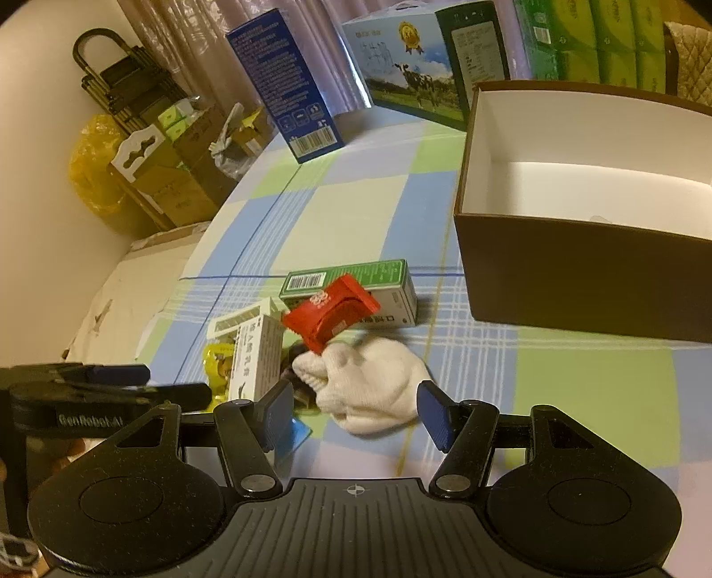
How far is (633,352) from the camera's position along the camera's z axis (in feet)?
0.661

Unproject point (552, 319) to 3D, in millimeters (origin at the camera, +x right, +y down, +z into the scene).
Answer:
(157, 9, 234)

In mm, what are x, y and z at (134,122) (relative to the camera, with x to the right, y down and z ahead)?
(-1145, -961, 1238)

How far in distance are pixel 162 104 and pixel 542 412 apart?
2.099 meters

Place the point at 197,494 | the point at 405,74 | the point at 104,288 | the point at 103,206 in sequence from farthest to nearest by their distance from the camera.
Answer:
the point at 104,288 → the point at 103,206 → the point at 405,74 → the point at 197,494

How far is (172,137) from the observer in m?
1.181

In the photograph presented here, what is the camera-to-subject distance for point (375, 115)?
590 mm

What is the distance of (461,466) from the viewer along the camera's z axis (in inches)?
2.50

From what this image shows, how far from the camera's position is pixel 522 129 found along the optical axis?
326mm

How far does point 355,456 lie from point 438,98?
50.4 centimetres

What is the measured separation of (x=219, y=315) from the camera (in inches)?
16.05

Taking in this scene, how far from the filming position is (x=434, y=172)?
41.6cm

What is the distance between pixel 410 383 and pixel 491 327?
0.090 m

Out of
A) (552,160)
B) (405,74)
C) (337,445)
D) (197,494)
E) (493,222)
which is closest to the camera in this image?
(197,494)

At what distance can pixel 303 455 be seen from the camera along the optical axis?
26.0 cm

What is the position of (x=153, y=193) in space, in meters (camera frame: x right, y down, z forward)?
(-0.803, -0.457, 1.091)

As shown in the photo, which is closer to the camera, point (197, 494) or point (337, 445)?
point (197, 494)

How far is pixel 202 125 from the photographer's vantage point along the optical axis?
107.6 centimetres

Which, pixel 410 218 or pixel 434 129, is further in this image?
pixel 434 129

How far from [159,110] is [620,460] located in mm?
2089

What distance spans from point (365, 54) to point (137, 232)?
141.7 centimetres

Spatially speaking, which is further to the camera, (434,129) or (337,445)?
(434,129)

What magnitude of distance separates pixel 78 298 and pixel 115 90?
42.93 inches
